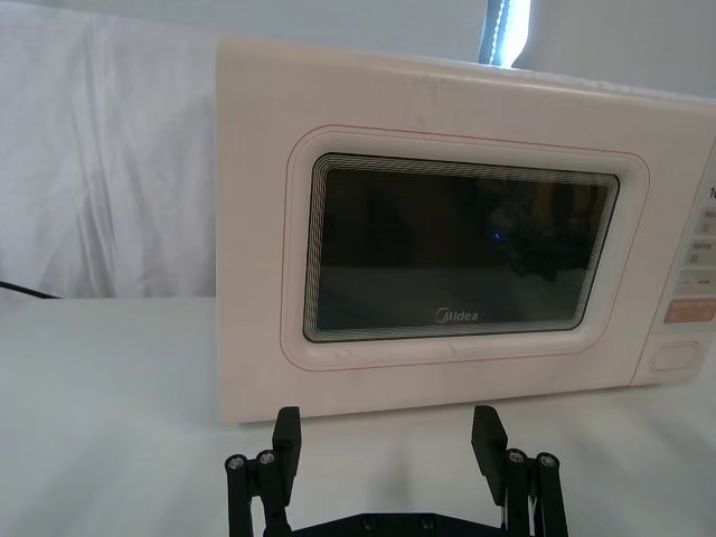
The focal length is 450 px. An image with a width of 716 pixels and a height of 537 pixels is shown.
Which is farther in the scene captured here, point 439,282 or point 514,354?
point 514,354

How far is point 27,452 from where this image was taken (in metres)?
0.276

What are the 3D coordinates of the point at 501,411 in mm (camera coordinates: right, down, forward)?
(113, 116, 357)

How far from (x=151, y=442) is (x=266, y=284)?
137mm

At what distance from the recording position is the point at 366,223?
0.279 meters

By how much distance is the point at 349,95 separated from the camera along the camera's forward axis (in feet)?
0.791

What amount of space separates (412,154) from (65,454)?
287mm

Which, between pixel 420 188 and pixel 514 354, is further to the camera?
pixel 514 354

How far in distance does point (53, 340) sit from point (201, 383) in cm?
15.8

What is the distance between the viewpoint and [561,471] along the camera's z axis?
0.984ft

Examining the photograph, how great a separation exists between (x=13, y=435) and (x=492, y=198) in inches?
13.88

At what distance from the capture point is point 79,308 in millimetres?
465

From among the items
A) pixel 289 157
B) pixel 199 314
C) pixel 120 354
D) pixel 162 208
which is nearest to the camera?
pixel 289 157

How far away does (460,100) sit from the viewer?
10.17 inches

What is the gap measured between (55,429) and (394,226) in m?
0.267

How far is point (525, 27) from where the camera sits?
82.4cm

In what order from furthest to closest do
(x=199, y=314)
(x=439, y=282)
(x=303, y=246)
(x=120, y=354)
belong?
(x=199, y=314)
(x=120, y=354)
(x=439, y=282)
(x=303, y=246)

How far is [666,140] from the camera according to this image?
0.309m

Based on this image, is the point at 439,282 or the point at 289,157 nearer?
the point at 289,157

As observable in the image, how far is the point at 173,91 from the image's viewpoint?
1.666ft

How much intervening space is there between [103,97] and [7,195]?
156mm

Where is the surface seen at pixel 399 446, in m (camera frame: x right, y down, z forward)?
(0.027, 0.126, 0.311)

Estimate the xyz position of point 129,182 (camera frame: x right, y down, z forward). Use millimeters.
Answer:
(-278, -102, 526)
